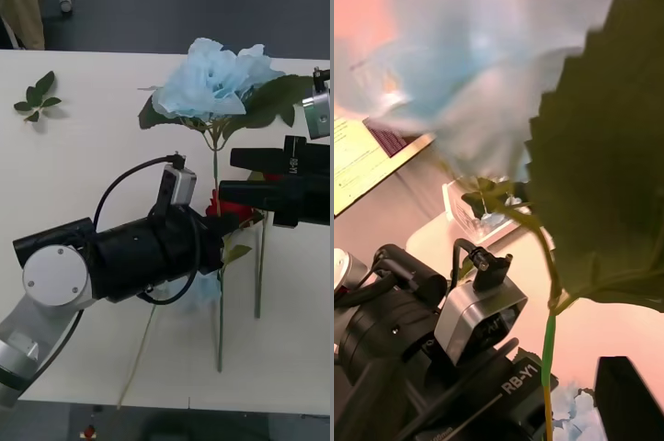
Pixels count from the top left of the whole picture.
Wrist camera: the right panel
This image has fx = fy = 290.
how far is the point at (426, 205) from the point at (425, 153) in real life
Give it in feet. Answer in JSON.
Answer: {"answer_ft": 1.4}
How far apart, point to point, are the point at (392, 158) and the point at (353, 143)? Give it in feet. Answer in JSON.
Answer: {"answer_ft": 0.7}
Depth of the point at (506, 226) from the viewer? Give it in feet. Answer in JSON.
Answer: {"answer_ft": 2.1}
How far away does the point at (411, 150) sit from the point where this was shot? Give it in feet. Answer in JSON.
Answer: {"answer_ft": 5.5}
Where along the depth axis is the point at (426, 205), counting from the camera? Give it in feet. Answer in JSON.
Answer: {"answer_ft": 7.6}
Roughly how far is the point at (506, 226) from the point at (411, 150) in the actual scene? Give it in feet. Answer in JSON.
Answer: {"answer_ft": 4.0}
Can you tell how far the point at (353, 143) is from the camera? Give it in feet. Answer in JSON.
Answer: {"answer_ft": 4.9}
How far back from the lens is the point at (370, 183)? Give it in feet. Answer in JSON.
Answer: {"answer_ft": 5.3}
